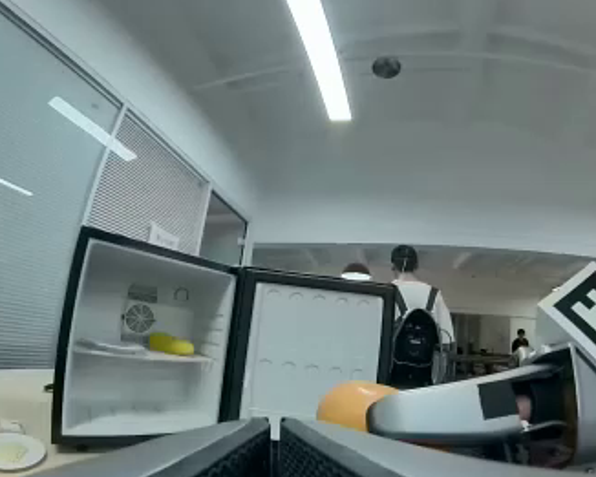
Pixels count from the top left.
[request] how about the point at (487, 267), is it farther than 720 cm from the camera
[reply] nope
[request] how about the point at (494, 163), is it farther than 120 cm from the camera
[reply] yep
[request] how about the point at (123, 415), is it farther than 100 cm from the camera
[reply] nope
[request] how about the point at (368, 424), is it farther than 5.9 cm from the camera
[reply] yep
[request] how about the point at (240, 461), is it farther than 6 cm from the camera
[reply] yep
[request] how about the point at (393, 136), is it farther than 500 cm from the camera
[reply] nope
